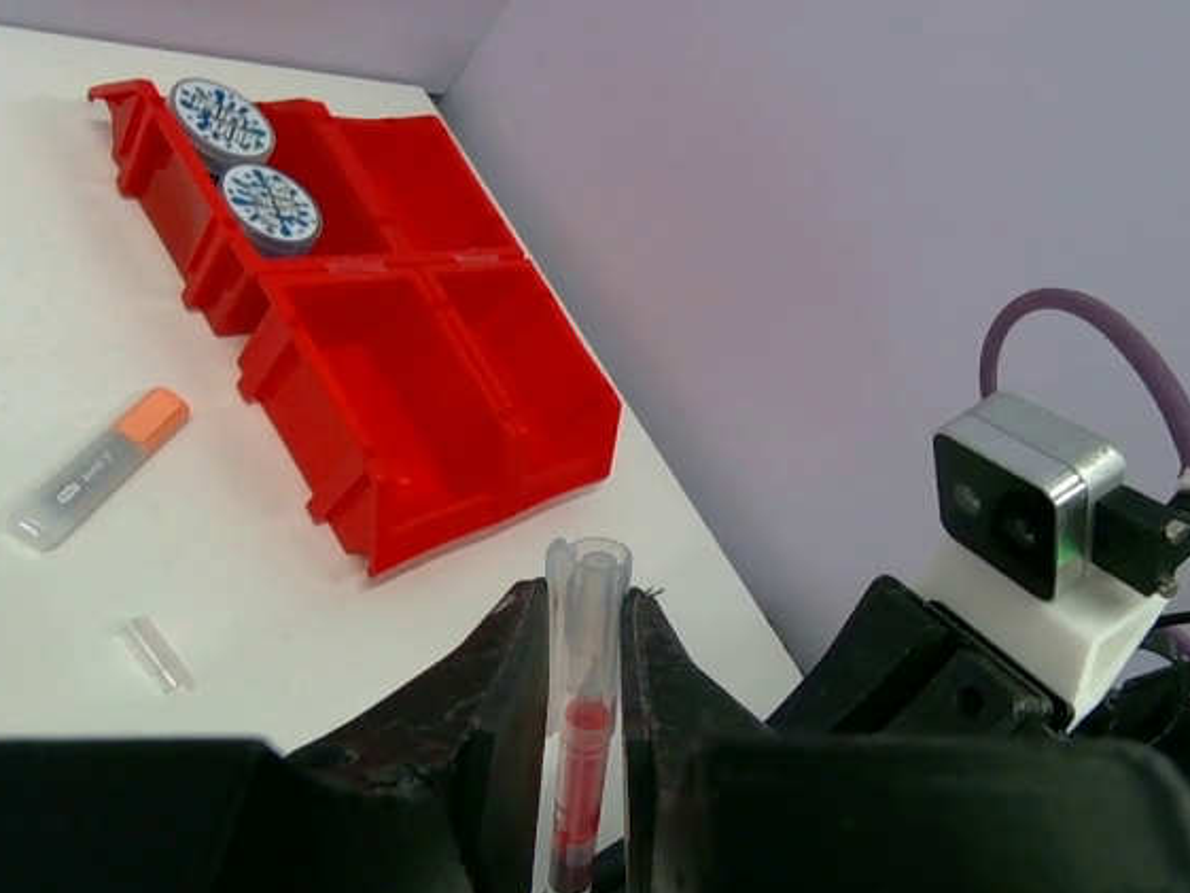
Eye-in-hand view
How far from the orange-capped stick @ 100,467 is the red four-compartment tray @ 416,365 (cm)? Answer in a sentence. The direct distance between the red four-compartment tray @ 416,365 and the orange-capped stick @ 100,467 works out to 21.2 cm.
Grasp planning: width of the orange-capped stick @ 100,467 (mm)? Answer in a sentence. Width-wise, the orange-capped stick @ 100,467 comes in at 25 mm.
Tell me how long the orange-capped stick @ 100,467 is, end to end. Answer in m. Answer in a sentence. The physical length of the orange-capped stick @ 100,467 comes to roughly 0.111 m.
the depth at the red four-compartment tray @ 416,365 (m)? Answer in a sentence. The estimated depth of the red four-compartment tray @ 416,365 from the camera is 0.577 m.
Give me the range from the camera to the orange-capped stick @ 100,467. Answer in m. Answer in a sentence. From the lens, the orange-capped stick @ 100,467 is about 0.427 m away.
